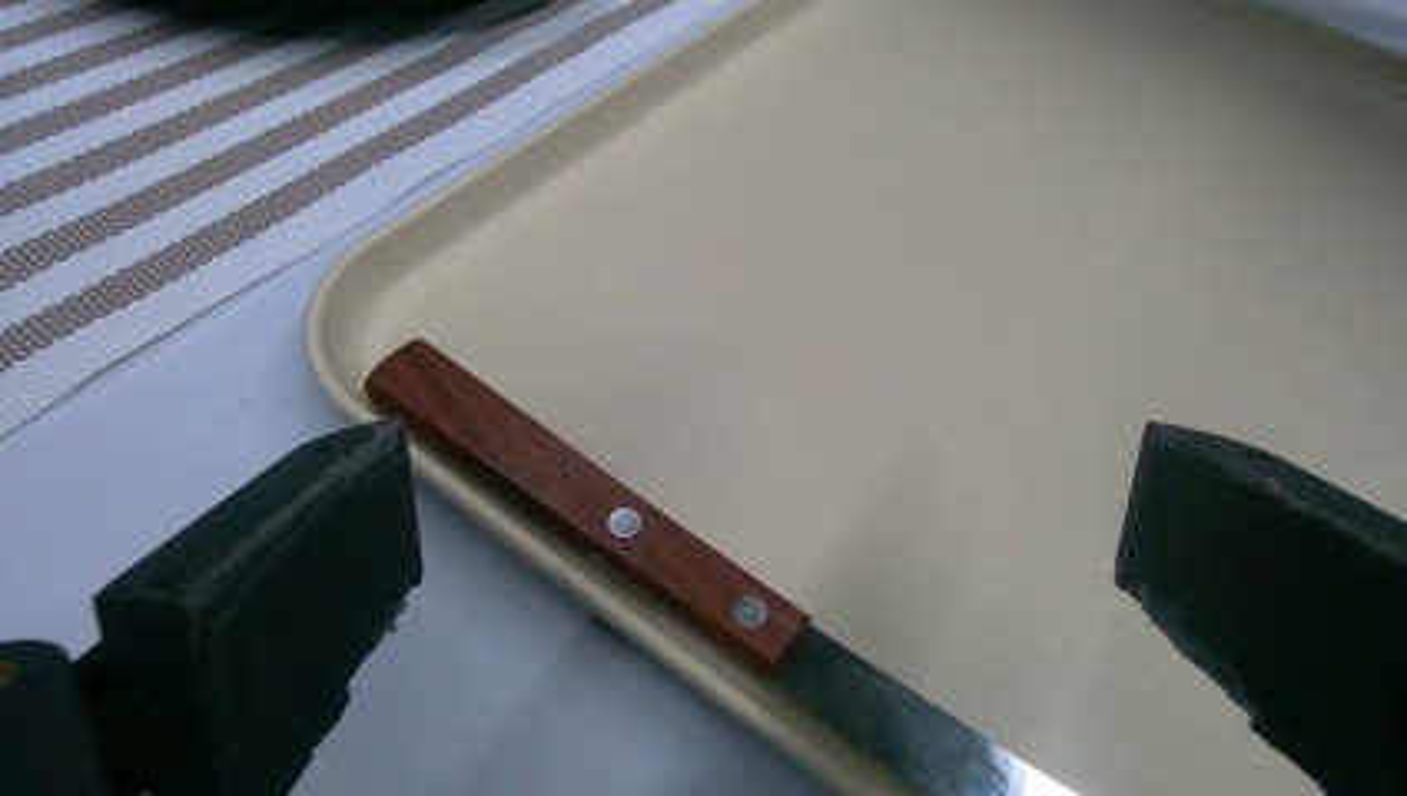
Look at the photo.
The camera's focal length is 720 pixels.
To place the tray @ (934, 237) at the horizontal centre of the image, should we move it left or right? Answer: Left.
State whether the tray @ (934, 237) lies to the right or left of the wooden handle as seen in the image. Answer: Right.
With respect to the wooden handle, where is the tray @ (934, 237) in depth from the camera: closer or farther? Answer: Farther.
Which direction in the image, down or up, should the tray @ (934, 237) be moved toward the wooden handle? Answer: Down.
